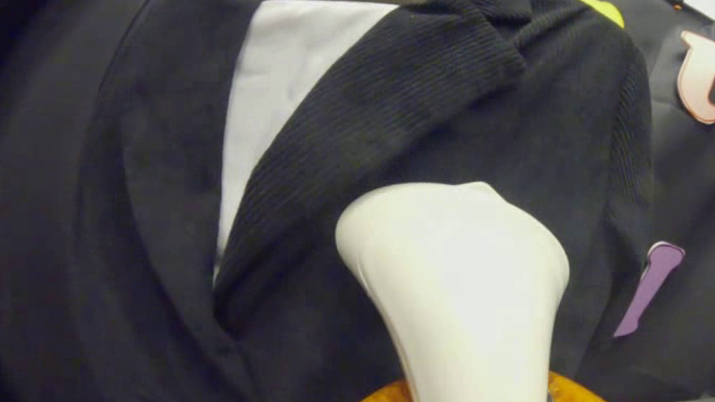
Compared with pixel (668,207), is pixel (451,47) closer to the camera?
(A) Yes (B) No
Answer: A
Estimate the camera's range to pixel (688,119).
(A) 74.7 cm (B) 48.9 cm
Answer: B
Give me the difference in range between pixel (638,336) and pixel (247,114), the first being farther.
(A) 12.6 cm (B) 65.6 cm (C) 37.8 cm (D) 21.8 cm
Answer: C
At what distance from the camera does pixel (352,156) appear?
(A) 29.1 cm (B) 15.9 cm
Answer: B
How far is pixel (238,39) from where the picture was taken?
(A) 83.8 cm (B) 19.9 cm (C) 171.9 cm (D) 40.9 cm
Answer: B
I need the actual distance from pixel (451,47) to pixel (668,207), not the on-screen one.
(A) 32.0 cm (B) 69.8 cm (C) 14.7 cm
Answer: B
